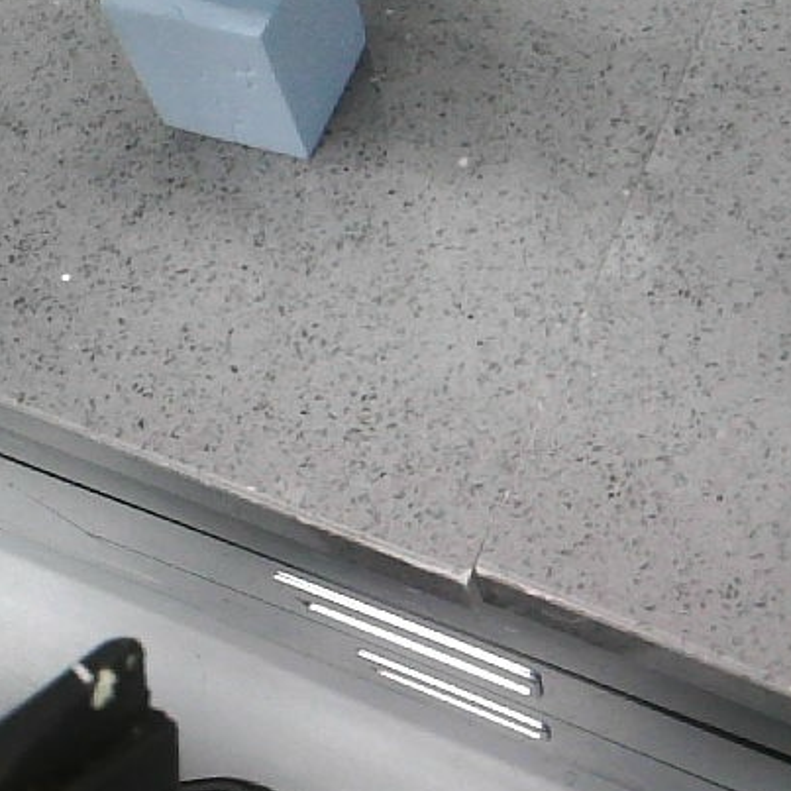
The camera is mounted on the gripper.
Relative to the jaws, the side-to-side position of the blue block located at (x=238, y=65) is 0.077 meters to the left.
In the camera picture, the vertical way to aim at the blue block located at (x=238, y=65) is up.
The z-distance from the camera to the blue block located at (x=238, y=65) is 0.318 meters.
